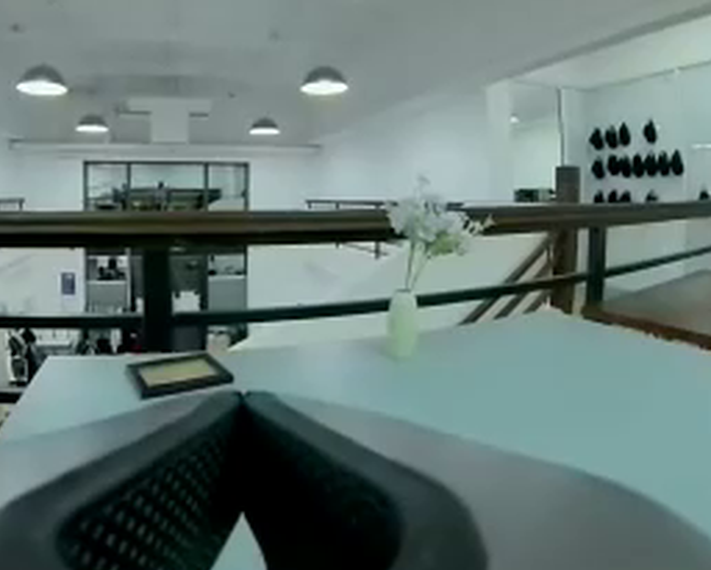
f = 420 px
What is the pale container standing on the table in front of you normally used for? Holding flowers
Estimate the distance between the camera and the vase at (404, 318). About 0.79 metres.
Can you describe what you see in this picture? My dark gripper fingers are over a pale table with a vase of white flowers and a small dark-framed object on it, beside a railing overlooking a bright white interior with hanging lamps.
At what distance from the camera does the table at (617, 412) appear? It's about 0.60 metres away.
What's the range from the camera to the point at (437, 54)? 3.87 metres, roughly.
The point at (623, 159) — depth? Depth: 4.18 metres.
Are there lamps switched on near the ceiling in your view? Yes, several dome-shaped lamps near the ceiling are lit.
